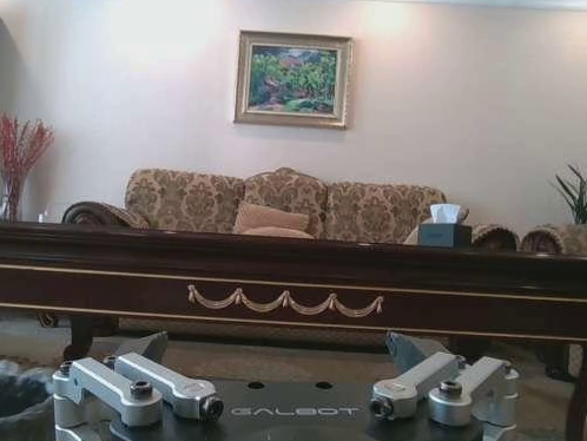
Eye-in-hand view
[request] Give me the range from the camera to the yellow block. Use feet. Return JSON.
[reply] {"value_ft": null}
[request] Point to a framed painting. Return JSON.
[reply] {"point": [294, 80]}
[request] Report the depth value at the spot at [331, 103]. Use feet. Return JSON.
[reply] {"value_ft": 11.0}
